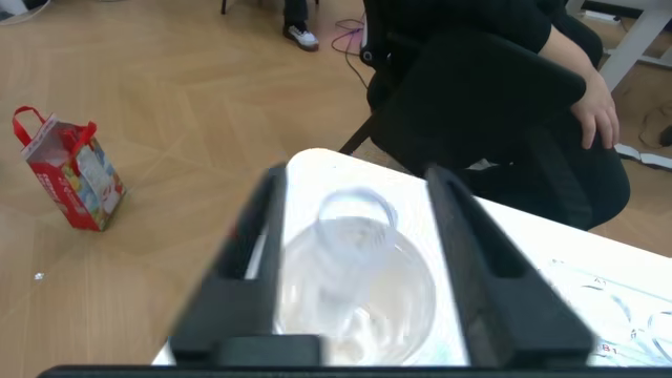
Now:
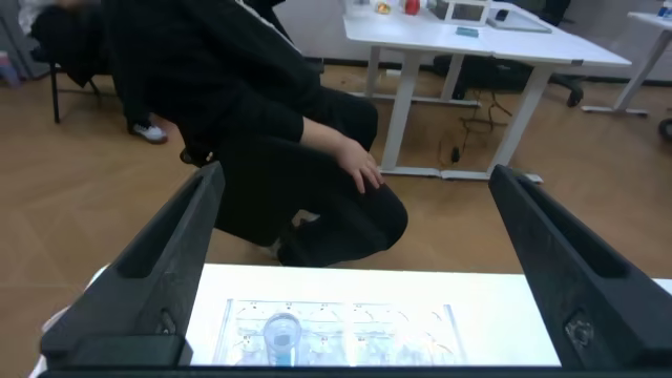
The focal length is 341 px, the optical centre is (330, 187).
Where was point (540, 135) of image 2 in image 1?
out of view
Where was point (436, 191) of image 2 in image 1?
[629, 177]
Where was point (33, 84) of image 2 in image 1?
out of view
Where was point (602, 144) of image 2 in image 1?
out of view
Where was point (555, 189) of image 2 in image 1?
out of view
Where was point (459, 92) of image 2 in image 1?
out of view
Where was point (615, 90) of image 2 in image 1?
out of view
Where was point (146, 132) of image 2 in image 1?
[300, 37]
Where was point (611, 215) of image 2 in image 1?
out of view
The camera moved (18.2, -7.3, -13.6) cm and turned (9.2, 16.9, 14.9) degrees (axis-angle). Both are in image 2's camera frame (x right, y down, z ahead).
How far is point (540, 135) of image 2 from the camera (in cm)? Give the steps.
Match in image 1: out of view, so can't triangulate
Depth by eye ≈ 232.0 cm
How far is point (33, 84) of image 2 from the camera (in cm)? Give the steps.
Match in image 1: out of view, so can't triangulate
Depth by eye ≈ 234.4 cm
